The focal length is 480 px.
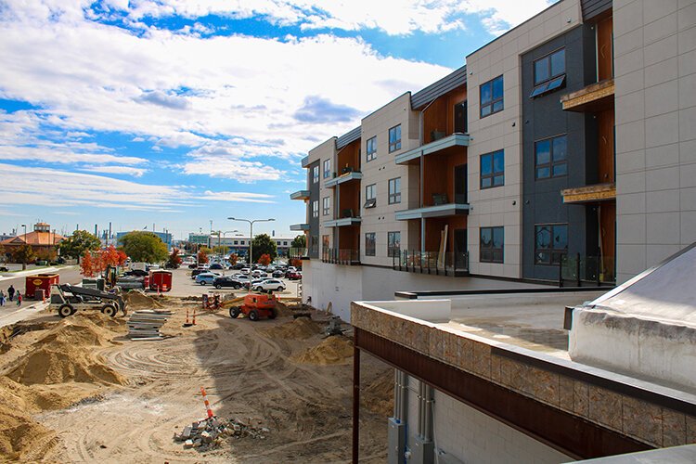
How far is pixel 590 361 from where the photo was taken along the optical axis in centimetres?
568

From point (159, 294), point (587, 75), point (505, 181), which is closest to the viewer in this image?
point (587, 75)

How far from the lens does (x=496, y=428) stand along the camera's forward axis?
9586 millimetres

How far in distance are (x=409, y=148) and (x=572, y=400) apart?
23.7m

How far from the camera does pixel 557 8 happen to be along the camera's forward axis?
17.6 m

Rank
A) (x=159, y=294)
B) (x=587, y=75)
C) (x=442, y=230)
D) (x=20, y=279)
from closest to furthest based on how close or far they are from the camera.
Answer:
(x=587, y=75), (x=442, y=230), (x=159, y=294), (x=20, y=279)

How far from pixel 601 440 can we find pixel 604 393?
18.4 inches

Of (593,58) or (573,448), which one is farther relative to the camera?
(593,58)

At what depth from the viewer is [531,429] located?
214 inches

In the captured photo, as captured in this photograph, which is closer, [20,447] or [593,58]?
[20,447]

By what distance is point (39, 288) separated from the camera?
154ft

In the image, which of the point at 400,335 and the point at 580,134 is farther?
the point at 580,134

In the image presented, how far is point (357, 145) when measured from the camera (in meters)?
38.6

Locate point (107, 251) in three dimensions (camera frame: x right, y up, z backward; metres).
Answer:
(-35.67, -2.96, -71.06)

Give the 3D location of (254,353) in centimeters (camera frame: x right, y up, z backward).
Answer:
(-509, -661, -2620)

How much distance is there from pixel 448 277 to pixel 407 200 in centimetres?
605

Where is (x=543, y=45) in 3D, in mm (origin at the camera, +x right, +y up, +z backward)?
(7527, 7205, -18484)

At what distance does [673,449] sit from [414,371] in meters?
5.05

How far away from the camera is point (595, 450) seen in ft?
15.1

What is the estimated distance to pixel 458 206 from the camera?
22344 millimetres

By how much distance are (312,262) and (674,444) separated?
4040 cm

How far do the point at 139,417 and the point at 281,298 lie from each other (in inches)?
1428

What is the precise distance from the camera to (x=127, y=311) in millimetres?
40844
